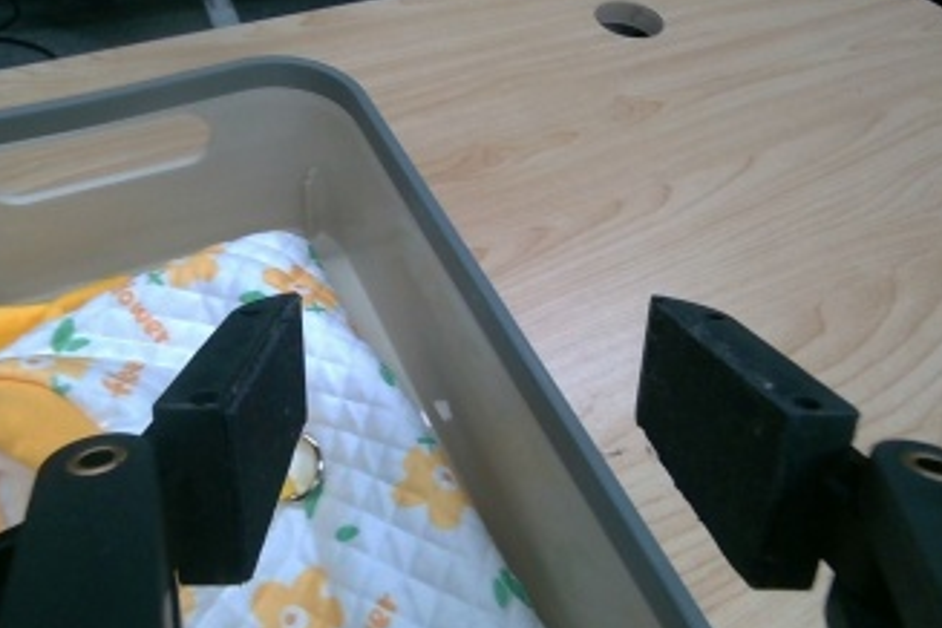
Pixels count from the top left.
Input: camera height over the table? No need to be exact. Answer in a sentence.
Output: The lens's height over the table is 231 millimetres.
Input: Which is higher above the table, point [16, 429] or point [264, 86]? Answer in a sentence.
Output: Of point [16, 429] and point [264, 86], point [264, 86] is higher.
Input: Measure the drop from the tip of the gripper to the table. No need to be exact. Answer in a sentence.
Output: To bring its tips level with the table, the hand must descend 135 millimetres.
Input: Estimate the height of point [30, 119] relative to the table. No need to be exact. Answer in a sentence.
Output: Point [30, 119] is 88 millimetres above the table.
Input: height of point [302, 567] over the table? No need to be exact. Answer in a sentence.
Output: Measured up from the table, point [302, 567] is at 36 millimetres.
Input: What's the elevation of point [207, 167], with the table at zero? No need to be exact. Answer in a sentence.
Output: Point [207, 167] is 52 millimetres above the table.
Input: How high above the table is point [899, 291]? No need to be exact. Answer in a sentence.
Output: Measured up from the table, point [899, 291] is at 0 millimetres.
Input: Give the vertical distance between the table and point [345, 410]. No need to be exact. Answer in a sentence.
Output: Relative to the table, the height of point [345, 410] is 39 millimetres.
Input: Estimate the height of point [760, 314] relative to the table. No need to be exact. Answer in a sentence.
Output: Relative to the table, the height of point [760, 314] is 0 millimetres.
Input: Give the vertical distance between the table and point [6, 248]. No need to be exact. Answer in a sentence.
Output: Relative to the table, the height of point [6, 248] is 38 millimetres.
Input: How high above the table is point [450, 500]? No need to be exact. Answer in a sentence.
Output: Point [450, 500] is 38 millimetres above the table.
